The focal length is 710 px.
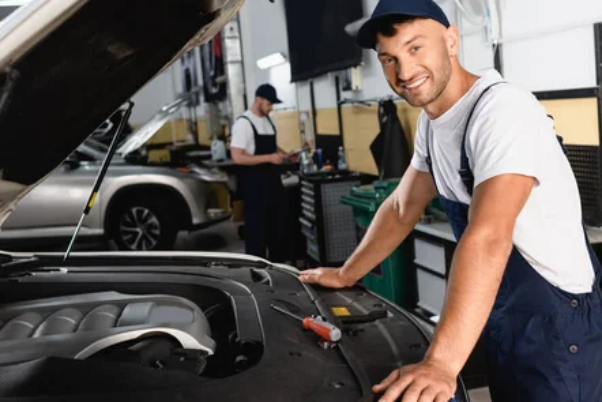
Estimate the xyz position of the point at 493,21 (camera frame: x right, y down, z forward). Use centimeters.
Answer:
(102, -95, 373)

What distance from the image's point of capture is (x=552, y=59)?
3.37m

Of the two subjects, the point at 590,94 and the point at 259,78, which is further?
the point at 259,78

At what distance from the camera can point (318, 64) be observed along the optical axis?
21.4ft

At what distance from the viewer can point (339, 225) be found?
5.56m

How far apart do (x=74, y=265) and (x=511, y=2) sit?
8.46 feet

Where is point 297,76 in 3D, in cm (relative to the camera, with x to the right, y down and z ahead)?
(-3, -129, 736)

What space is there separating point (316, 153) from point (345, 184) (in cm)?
135

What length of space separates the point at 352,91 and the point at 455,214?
177 inches

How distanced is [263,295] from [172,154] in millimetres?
9046

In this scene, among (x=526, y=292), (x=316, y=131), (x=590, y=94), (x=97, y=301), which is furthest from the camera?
(x=316, y=131)

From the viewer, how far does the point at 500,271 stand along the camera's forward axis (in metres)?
1.40

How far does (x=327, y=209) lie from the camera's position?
18.1 ft

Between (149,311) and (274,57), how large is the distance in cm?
689

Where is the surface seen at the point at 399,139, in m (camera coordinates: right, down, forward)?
(0.70, -0.43, 4.99)

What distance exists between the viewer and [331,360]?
4.61 ft

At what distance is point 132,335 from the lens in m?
1.62

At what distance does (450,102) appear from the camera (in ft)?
5.62

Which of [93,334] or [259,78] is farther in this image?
[259,78]

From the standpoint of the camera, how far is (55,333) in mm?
1743

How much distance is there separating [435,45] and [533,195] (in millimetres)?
405

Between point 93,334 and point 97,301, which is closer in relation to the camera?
point 93,334

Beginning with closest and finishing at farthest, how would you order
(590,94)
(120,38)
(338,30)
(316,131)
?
1. (120,38)
2. (590,94)
3. (338,30)
4. (316,131)
